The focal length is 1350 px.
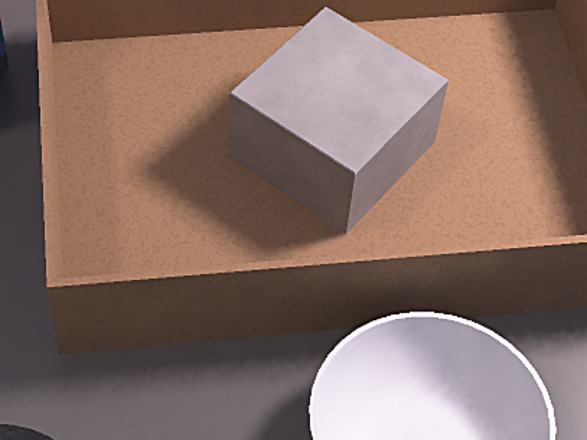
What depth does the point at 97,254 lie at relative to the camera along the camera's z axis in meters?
0.86

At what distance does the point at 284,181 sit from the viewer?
34.79 inches

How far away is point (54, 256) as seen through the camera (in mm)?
770

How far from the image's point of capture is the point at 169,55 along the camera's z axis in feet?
3.15

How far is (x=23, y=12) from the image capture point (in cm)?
98.2

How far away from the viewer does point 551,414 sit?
30.14 inches

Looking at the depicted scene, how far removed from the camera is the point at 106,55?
95.8 centimetres

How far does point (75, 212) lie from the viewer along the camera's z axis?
2.876ft

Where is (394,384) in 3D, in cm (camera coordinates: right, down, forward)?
(6.0, 9.8, 81.0)

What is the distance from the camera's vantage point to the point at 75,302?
77.4 centimetres

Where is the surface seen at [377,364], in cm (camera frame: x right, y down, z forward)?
(5.0, 8.6, 80.5)
